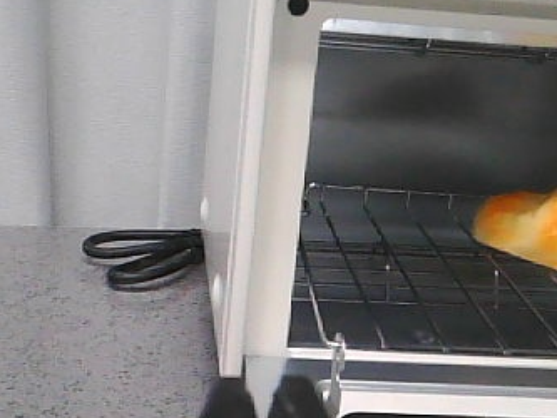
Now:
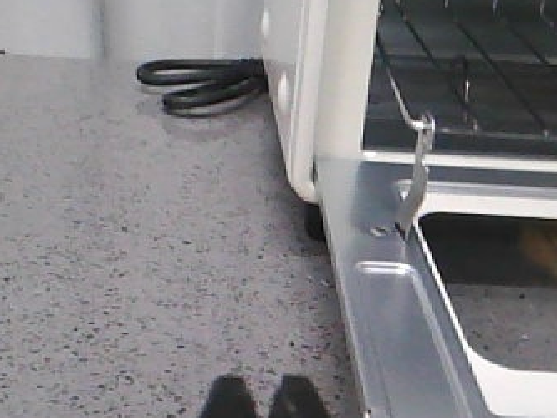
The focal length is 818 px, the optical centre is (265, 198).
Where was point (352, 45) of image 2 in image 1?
[274, 259]
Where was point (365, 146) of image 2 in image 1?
[290, 344]
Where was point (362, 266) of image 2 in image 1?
out of view
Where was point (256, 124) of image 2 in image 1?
[196, 296]
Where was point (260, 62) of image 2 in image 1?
[200, 235]
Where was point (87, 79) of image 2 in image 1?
[36, 251]
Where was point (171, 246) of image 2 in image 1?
out of view
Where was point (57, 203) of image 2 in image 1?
[1, 395]
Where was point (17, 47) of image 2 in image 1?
out of view
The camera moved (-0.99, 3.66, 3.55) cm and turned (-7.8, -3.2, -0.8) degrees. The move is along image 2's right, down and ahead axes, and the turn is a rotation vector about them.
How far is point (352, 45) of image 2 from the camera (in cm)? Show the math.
Same point in image 1: (274, 259)
Lens distortion: small
With the camera's turn undone = (274, 259) rotated by (7.8, 3.2, 0.8) degrees = (320, 148)
Shift in y = 148 - 45 = 103 px
Pixels from centre = 148 - 198 = -50 px
Depth = (focal length · move down - pixels from centre · move ahead) / shift = (818 · 3.66 - (-50) · 3.55) / 103 = (2993.88 - (-177.5)) / 103 = 3171.38 / 103 = 30.8 cm
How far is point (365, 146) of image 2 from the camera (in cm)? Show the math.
Same point in image 1: (290, 344)
Lens distortion: small
With the camera's turn undone = (290, 344) rotated by (7.8, 3.2, 0.8) degrees = (334, 232)
Shift in y = 232 - 146 = 86 px
Pixels from centre = 232 - 198 = 34 px
Depth = (focal length · move down - pixels from centre · move ahead) / shift = (818 · 3.66 - 34 · 3.55) / 86 = (2993.88 - 120.7) / 86 = 2873.18 / 86 = 33.4 cm
